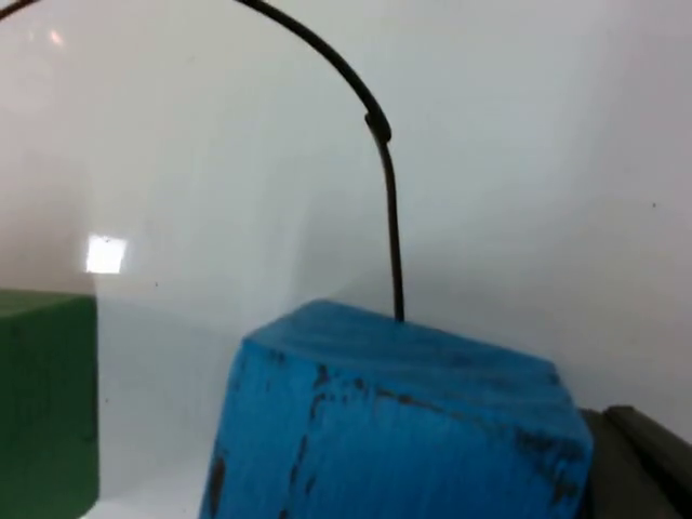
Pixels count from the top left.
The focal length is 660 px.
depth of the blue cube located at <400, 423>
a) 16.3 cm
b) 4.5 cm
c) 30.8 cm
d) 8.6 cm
d
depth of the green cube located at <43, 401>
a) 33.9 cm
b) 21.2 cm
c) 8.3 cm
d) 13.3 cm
d
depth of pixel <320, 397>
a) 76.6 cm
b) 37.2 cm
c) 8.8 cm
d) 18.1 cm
c
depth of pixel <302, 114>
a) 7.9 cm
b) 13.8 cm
b
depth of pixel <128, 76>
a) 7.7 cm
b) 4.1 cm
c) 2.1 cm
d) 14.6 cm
d
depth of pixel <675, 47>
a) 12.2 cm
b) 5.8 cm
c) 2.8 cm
a
